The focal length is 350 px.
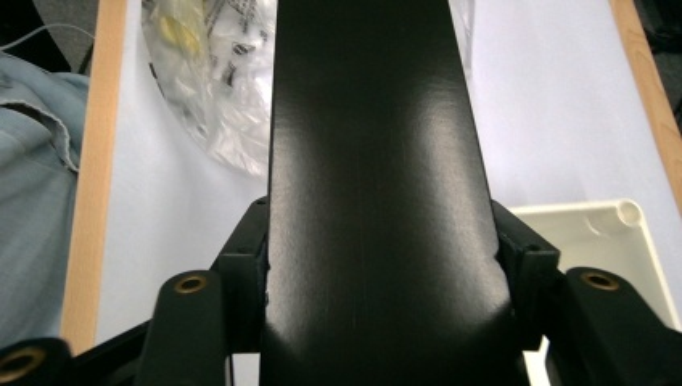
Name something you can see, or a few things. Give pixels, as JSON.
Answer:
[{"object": "box", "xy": [378, 161]}]

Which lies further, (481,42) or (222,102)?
(481,42)

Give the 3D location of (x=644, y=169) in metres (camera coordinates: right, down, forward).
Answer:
(0.298, -0.023, 0.341)

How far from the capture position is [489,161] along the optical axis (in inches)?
12.70

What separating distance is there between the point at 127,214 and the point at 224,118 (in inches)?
4.37

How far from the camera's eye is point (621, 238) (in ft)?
0.80

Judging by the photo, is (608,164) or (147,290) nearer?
(147,290)

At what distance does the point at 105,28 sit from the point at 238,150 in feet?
0.67

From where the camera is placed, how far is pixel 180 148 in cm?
28.8

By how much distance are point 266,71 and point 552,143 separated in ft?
0.92

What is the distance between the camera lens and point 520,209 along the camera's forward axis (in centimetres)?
22.3

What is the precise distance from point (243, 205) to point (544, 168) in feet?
0.91

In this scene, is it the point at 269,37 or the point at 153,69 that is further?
the point at 269,37

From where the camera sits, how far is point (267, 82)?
31.3 cm

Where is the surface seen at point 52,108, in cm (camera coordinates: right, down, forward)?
(-29.1, -8.5, 35.0)

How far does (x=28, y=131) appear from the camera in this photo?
291 mm

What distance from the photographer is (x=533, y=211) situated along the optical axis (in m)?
0.22

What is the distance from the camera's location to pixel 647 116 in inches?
14.24
